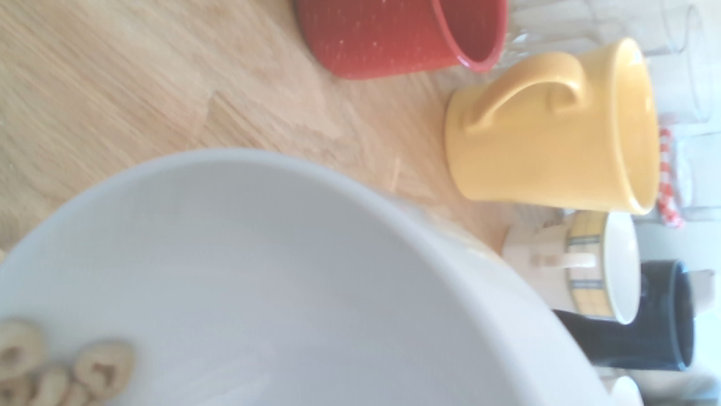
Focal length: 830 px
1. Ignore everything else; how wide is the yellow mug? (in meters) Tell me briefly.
0.134 m or so.
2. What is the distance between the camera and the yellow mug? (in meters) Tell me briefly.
Close to 0.467 m.
